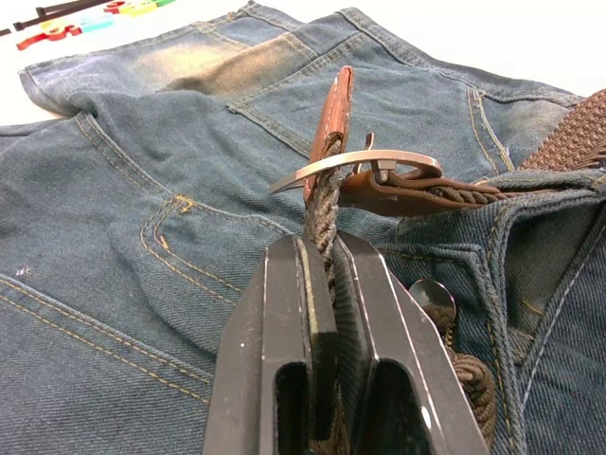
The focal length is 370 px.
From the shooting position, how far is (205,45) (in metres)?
0.37

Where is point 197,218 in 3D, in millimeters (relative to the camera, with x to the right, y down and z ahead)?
(-51, -4, 184)

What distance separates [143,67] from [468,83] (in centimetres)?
28.3

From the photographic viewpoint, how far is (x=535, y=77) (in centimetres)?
28.1

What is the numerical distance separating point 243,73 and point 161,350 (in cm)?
23.2

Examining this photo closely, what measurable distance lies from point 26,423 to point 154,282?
0.06 metres

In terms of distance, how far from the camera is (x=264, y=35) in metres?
0.38

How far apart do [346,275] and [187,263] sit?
110mm

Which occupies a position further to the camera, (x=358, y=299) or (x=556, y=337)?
(x=556, y=337)

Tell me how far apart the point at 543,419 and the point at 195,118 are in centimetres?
24.2

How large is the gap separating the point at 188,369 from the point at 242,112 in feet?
0.60

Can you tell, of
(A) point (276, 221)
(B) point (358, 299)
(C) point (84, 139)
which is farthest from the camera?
(C) point (84, 139)

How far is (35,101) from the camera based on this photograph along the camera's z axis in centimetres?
31.3

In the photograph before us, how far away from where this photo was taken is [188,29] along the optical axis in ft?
1.36

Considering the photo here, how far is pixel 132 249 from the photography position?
0.17 meters

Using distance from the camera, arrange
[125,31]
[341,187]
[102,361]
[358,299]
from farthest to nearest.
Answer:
[125,31], [102,361], [341,187], [358,299]

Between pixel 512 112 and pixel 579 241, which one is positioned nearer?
pixel 579 241

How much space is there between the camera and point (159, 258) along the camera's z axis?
6.67 inches

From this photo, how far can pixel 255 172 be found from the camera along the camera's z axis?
207 millimetres

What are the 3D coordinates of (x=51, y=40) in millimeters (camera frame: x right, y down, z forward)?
(-303, -228, 453)

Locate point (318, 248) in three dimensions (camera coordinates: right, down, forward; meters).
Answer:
(0.004, 0.005, 0.087)

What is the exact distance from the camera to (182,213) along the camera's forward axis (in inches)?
7.40

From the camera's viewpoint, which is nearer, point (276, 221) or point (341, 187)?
point (341, 187)
